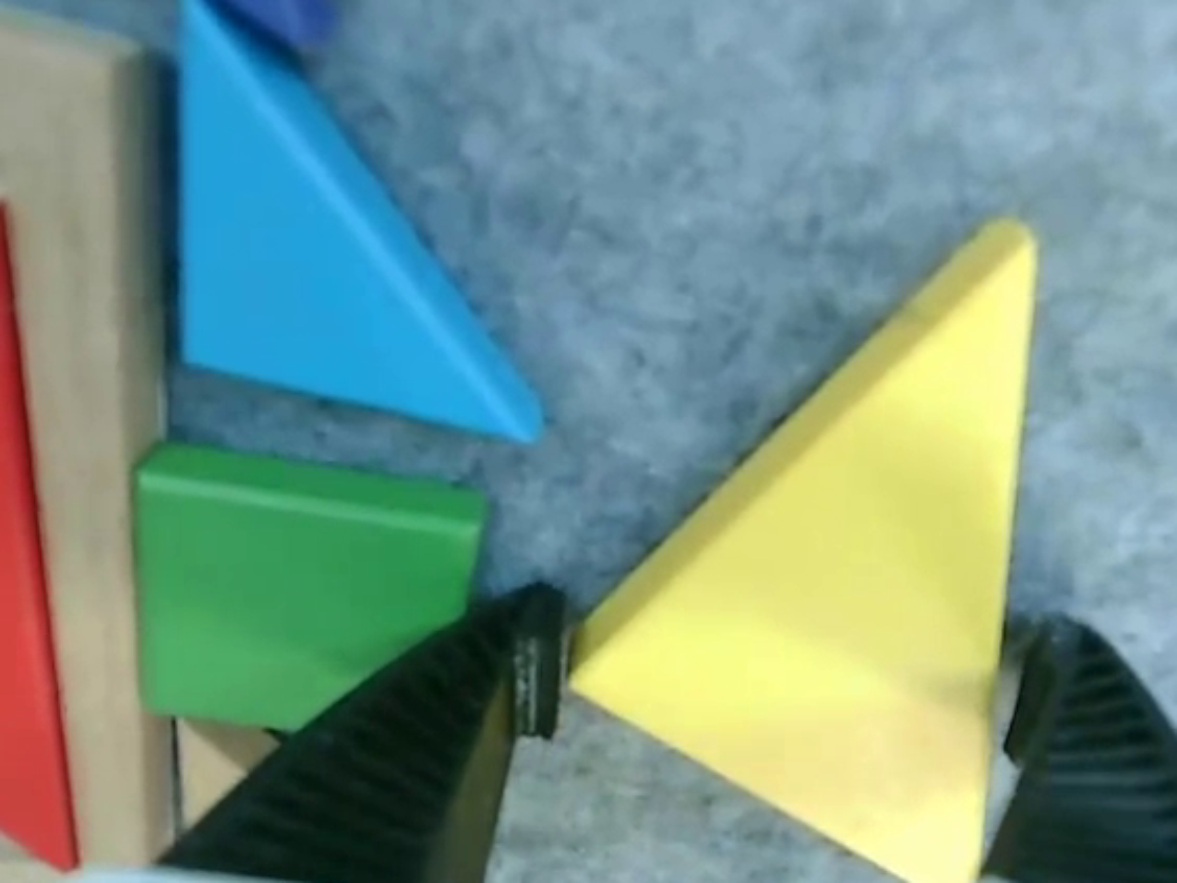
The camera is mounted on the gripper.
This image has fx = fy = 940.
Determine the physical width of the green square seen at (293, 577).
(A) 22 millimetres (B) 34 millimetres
(B)
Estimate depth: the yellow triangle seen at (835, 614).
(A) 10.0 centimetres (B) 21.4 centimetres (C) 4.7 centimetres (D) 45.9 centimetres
(A)
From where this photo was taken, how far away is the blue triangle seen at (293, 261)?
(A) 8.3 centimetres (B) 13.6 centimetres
(A)
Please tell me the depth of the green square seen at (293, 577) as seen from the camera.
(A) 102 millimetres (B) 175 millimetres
(A)
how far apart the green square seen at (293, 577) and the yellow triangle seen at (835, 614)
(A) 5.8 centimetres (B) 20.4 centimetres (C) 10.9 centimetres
(A)
